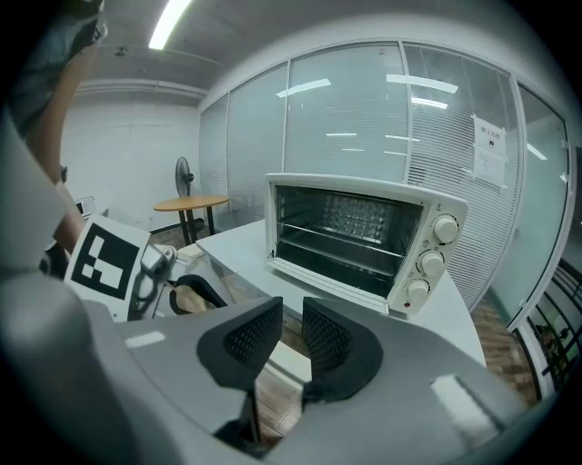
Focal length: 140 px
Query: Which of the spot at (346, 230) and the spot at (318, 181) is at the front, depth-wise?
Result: the spot at (318, 181)
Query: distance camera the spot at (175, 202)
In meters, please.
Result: about 1.50 m
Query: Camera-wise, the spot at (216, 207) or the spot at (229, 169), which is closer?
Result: the spot at (229, 169)
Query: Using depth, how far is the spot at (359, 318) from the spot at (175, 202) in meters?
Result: about 2.20 m
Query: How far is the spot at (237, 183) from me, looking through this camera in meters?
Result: about 1.83 m
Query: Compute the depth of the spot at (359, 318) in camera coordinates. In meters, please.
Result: about 0.07 m
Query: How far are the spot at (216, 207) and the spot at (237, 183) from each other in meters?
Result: about 0.85 m
